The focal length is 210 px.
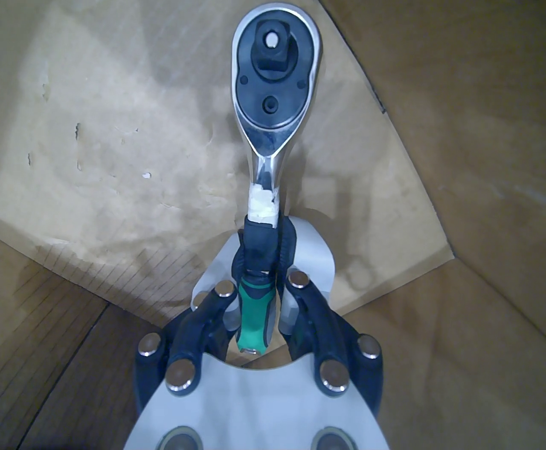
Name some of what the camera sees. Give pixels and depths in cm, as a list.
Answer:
- ratchet wrench (273, 85): 7.3 cm

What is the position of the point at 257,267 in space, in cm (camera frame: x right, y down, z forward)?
(-0.6, 2.3, 11.3)

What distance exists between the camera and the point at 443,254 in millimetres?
153

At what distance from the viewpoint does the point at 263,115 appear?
0.077 meters

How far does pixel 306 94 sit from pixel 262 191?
0.046m

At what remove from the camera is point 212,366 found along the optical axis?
0.060 metres

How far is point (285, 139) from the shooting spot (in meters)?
0.081

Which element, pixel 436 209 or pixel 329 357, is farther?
pixel 436 209

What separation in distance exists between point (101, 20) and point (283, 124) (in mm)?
91

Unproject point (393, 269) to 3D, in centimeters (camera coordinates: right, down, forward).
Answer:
(9.7, 3.3, 15.7)

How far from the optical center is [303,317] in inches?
3.01

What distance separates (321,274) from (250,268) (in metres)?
0.040

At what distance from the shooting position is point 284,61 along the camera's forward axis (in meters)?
0.067

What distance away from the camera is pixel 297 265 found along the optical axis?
0.310 feet

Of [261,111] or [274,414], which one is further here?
[261,111]

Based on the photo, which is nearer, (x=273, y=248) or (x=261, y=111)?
(x=261, y=111)

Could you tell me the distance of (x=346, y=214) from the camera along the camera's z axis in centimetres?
13.4
